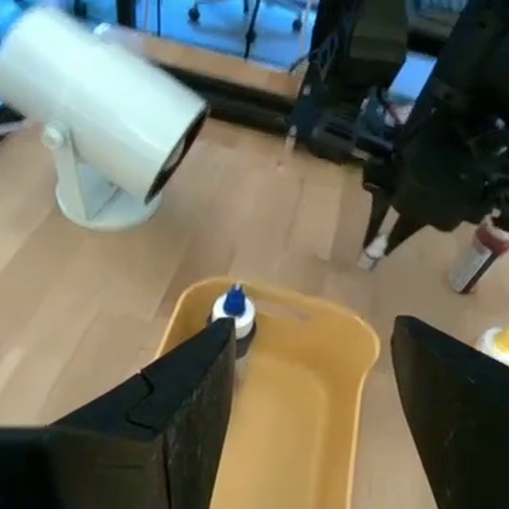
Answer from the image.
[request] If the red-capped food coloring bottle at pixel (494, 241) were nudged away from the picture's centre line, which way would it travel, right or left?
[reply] right
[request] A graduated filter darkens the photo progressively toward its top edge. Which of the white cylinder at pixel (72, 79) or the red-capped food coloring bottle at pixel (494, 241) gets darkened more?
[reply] the white cylinder
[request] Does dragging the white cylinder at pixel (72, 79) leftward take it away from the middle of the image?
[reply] yes
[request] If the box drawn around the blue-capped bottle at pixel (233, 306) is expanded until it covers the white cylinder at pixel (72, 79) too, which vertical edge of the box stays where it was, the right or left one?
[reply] right
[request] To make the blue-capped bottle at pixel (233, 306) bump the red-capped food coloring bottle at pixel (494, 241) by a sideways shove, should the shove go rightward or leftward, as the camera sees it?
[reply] rightward
